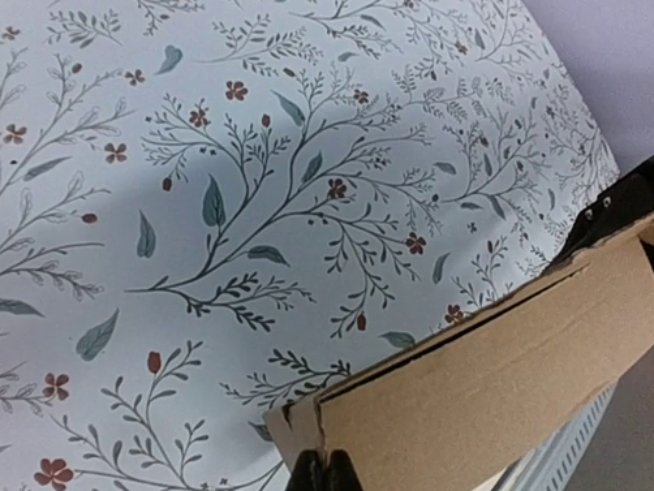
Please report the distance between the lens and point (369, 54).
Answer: roughly 35.7 cm
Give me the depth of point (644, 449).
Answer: roughly 45.0 cm
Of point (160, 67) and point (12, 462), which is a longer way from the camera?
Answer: point (160, 67)
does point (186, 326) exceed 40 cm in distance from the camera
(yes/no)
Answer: no
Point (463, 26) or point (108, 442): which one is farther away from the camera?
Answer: point (463, 26)
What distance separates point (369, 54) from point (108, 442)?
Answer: roughly 34.5 cm
